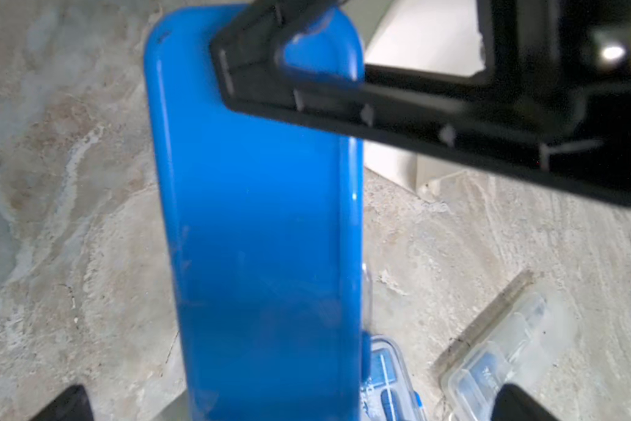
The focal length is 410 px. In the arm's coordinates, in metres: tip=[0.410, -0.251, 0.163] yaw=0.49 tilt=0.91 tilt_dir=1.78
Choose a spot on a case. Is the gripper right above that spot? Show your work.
Case: at (258, 236)
Where the gripper would land: (265, 390)
Offset right in the picture: about -0.008 m
Offset up in the picture: about 0.035 m
Picture right, in the arm's axes = (cos(yaw), sin(yaw)) = (cos(0.49), sin(0.49)) = (0.882, 0.471)
Picture up, in the arm's axes = (-sin(yaw), cos(yaw)) = (-0.471, 0.882)
Move = offset right * picture right + offset up * picture up = -0.008 * (0.882, 0.471) + 0.035 * (-0.471, 0.882) = (-0.024, 0.027) m
Goal = tip + move = (0.410, -0.251) + (-0.024, 0.027) = (0.386, -0.224) m
Distance to move = sqrt((-0.024)^2 + 0.027^2) = 0.036 m
Lined up (within 0.02 m)? 0.036 >= 0.02, so no
